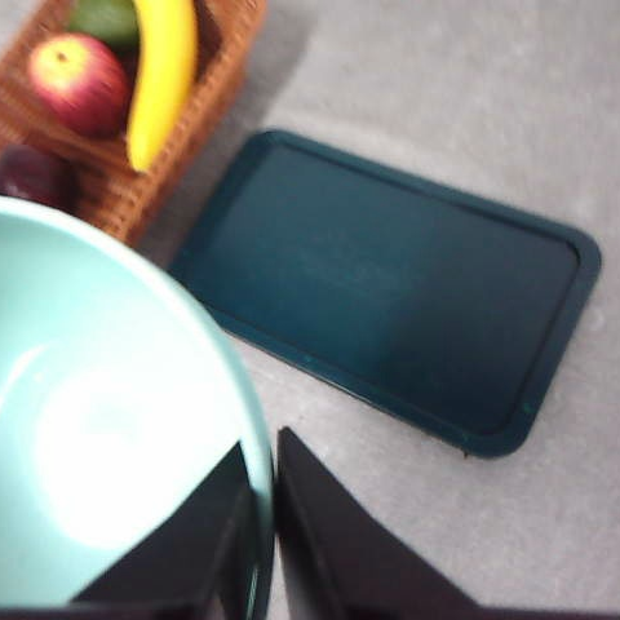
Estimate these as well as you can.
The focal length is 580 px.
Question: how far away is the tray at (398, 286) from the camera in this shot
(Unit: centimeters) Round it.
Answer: 40cm

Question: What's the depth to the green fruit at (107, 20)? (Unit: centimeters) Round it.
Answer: 45cm

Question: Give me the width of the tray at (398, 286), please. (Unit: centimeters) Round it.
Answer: 16cm

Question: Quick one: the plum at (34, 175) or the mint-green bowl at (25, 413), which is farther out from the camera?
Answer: The plum

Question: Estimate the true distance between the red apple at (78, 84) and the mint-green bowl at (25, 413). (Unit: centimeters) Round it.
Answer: 35cm

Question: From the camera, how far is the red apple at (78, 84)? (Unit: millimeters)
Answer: 435mm

